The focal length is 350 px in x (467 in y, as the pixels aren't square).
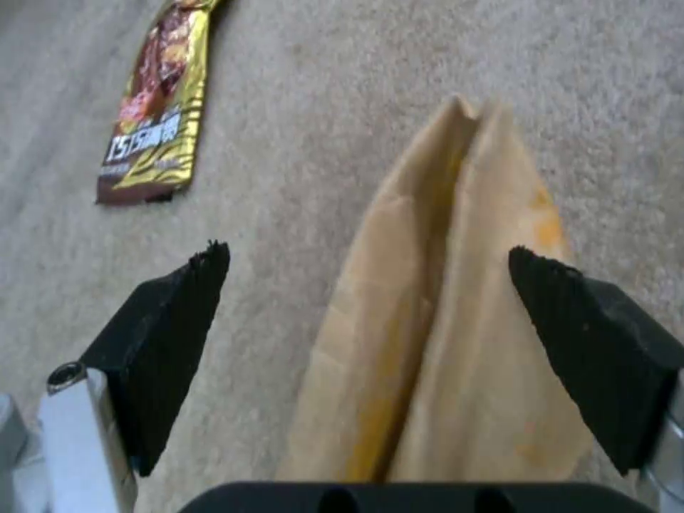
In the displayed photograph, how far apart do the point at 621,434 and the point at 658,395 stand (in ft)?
0.039

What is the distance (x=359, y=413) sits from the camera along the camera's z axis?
0.368 feet

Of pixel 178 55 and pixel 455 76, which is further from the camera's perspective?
pixel 178 55

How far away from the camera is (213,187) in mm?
224

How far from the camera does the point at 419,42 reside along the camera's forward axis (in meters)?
0.221

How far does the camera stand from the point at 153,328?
3.03 inches

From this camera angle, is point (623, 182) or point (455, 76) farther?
point (455, 76)

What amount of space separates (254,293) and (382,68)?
0.132m

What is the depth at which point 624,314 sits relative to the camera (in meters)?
0.083

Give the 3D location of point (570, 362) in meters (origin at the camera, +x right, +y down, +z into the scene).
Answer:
(0.062, 0.021, 0.093)

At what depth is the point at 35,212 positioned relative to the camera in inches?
10.23

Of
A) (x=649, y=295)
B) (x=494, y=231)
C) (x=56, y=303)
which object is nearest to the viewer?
(x=494, y=231)

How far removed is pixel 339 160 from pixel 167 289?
0.444 ft

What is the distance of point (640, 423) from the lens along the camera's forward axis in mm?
74

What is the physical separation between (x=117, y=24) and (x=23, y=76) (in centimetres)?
10.0

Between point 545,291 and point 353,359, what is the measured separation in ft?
0.200

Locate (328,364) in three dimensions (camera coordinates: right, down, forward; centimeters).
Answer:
(-0.5, 2.7, 11.7)

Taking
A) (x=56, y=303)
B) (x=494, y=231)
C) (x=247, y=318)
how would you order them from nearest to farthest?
(x=494, y=231) < (x=247, y=318) < (x=56, y=303)

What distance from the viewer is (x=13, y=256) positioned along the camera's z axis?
0.250 metres

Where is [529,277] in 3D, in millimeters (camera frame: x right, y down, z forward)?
(60, 5, 110)

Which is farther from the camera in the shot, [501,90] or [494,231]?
[501,90]

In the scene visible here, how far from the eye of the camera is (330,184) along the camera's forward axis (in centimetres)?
20.2

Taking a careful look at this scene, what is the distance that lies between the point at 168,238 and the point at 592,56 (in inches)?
10.25
